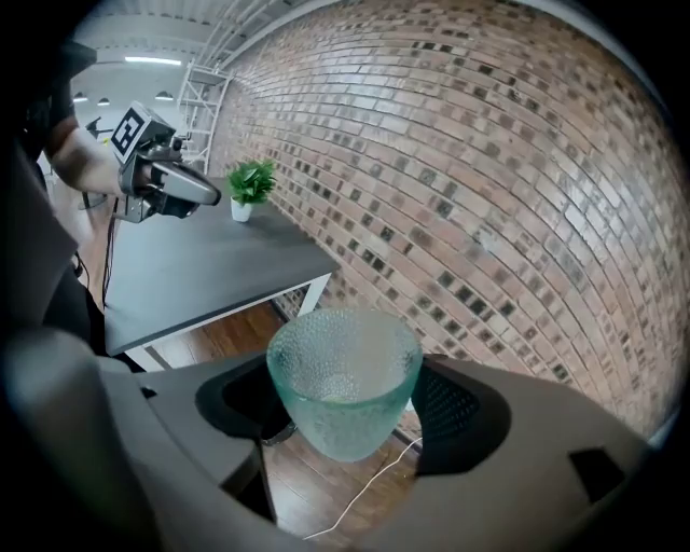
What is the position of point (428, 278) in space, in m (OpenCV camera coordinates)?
(0.286, 0.023, 0.527)

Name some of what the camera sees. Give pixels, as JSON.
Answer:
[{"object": "pale green dimpled glass cup", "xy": [343, 377]}]

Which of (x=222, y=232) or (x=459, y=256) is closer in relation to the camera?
(x=459, y=256)

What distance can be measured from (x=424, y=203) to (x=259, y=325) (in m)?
1.24

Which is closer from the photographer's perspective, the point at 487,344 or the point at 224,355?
the point at 487,344

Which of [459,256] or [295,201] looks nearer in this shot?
[459,256]

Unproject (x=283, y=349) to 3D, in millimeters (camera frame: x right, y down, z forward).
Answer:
(-35, 44, 83)

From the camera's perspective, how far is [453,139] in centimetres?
36.4

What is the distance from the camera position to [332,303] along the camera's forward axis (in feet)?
2.71

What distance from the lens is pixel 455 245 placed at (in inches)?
17.77

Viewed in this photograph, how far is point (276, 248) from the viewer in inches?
24.43

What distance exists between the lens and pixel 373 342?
9.7cm

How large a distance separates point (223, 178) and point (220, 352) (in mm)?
1244

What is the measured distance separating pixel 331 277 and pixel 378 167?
51.9 centimetres

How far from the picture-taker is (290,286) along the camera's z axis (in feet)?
1.71

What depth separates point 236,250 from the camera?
1.674 ft

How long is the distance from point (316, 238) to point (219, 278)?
482 mm

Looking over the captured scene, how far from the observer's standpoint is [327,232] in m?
0.74
